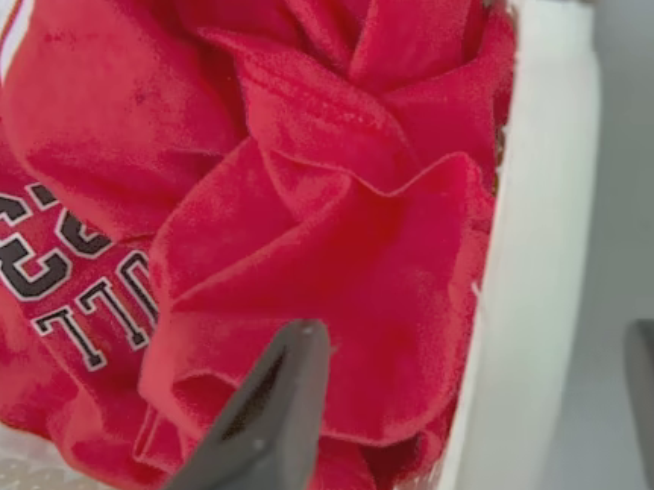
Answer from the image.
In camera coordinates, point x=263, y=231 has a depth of 20.4 centimetres.
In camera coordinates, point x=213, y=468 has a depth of 9.1 centimetres.
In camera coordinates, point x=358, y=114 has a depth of 19.1 centimetres.
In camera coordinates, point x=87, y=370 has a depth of 22.7 centimetres.
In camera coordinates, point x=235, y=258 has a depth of 20.2 centimetres.
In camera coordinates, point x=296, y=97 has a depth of 19.4 centimetres.
